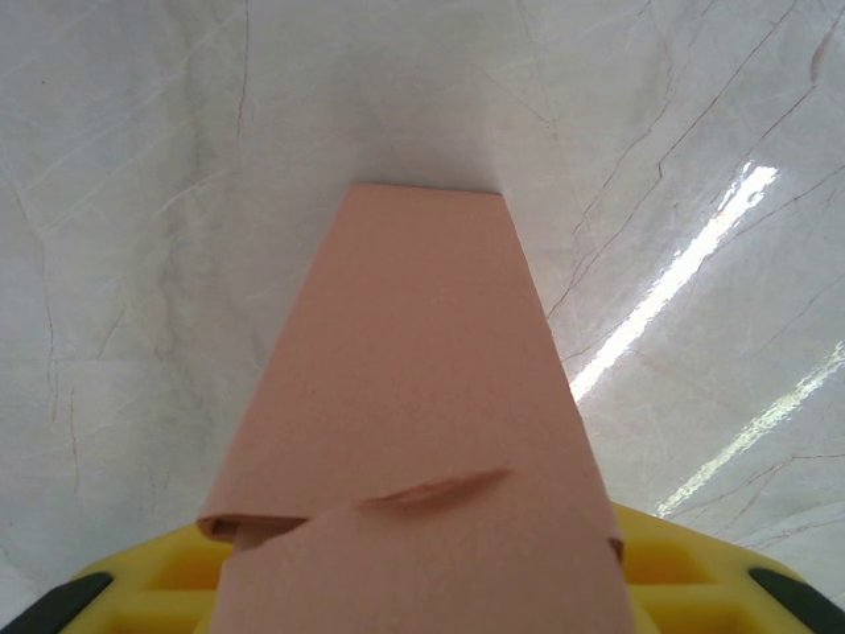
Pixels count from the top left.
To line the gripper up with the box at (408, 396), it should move 0.2 centimetres left and 3.3 centimetres up.
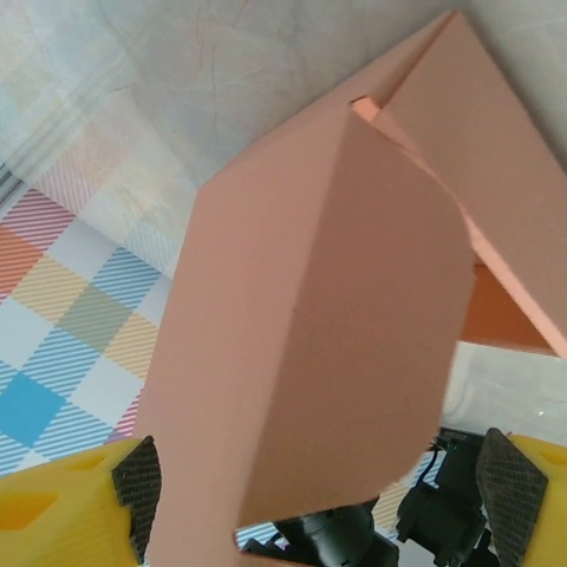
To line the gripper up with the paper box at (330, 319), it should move 0.3 centimetres right and 1.5 centimetres up.
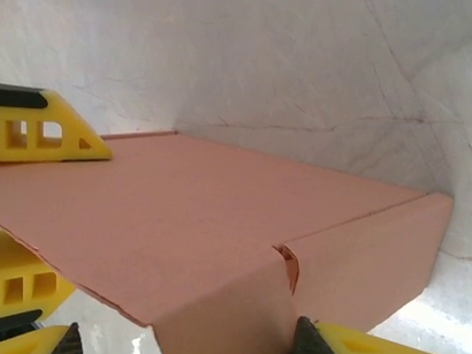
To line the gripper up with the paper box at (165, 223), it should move 0.6 centimetres left and 0.9 centimetres up.
